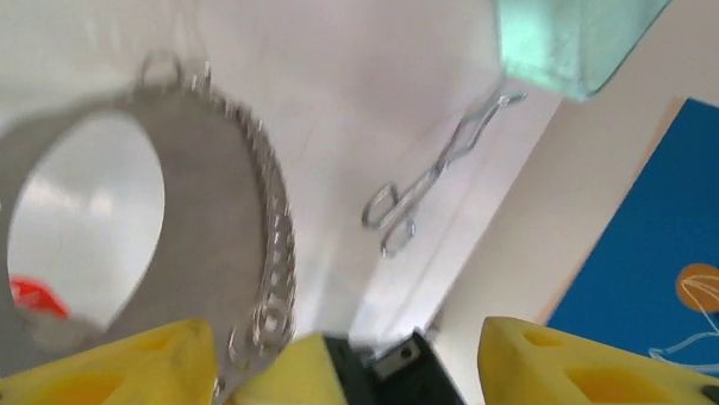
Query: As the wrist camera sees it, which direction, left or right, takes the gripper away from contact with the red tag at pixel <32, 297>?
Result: right
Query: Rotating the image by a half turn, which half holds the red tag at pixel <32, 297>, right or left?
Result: right
